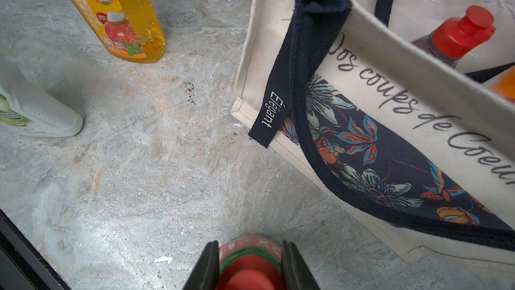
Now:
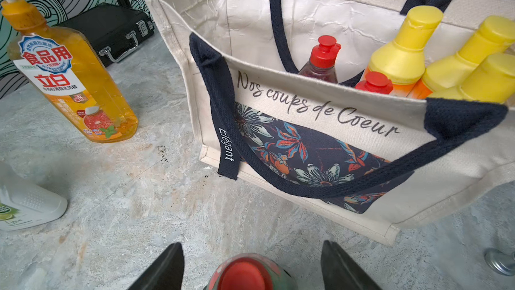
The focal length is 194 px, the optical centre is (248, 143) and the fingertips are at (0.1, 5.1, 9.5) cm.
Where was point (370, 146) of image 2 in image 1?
[474, 186]
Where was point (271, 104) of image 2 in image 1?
[360, 88]
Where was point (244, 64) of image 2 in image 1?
[375, 28]
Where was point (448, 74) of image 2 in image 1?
out of view
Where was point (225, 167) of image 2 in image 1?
[258, 131]
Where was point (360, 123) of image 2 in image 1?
[480, 157]
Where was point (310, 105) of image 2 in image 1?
[419, 110]
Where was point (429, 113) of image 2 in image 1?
out of view
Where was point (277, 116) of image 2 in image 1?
[360, 106]
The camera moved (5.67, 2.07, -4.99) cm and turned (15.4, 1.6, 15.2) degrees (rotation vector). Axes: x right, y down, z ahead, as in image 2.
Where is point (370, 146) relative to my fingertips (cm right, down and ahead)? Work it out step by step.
In image 1: (474, 186)
Lens distortion: small
Without the rotation = (474, 186) rotated by (-15.4, -1.6, -15.2) degrees = (484, 178)
Disparity in x = 484 - 370 = 114 px
Pixels from centre = 484 - 248 = 236 px
Depth = (focal length * move right - pixels from centre * move ahead) / disparity = (194 * 5.67 - 236 * (-4.99)) / 114 = (1099.98 - (-1177.64)) / 114 = 2277.62 / 114 = 20.0 cm
Right of the camera = (x - centre x) * depth / focal length = (370 - 248) * 20.0 / 194 = 12.6 cm
Down from the camera = (y - centre y) * depth / focal length = (146 - 143) * 20.0 / 194 = 0.3 cm
From the fingertips = (right, down, depth) - fingertips = (12.6, 0.3, 20.0) - (0.1, 5.1, 9.5) = (12.5, -4.8, 10.5) cm
Would closing now pinch that exact spot? no
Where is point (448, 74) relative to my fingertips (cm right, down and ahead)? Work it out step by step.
In image 1: out of view, so can't triangulate
Depth: about 18.9 cm
Right of the camera: about 19.5 cm
Down from the camera: about -6.2 cm
From the fingertips = (right, down, depth) - fingertips = (19.5, -6.2, 18.9) - (0.1, 5.1, 9.5) = (19.4, -11.3, 9.4) cm
Would closing now pinch that exact spot? no
